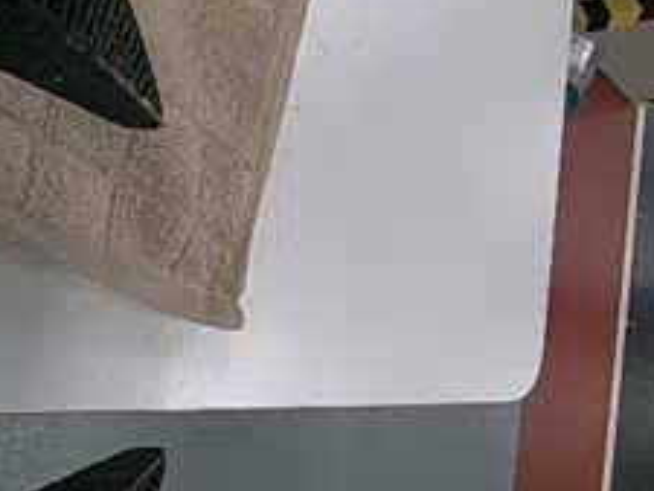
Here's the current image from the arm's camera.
- the spot at (239,132) observed depth: 25.6 cm
- the spot at (643,289) distance from lens: 293.2 cm
- far object the spot at (620,408) vs the spot at (347,411): The spot at (620,408)
